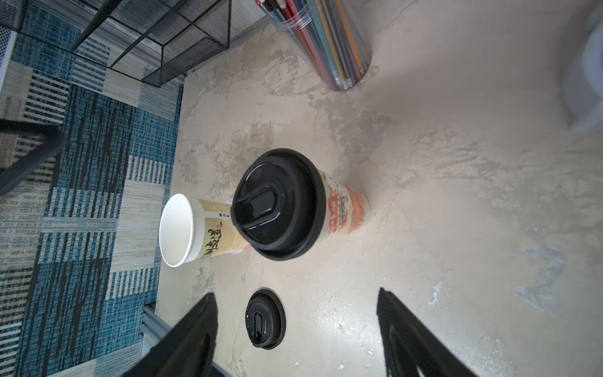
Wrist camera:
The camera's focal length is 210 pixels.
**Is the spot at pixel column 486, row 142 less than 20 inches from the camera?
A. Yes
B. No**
A

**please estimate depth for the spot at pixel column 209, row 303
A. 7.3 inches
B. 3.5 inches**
B

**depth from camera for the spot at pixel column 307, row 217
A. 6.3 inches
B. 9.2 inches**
A

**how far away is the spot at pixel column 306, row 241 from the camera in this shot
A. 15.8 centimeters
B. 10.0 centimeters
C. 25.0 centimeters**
A

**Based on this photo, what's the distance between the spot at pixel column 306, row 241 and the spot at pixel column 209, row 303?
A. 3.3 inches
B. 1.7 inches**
A

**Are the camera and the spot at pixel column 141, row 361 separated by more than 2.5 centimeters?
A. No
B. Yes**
B

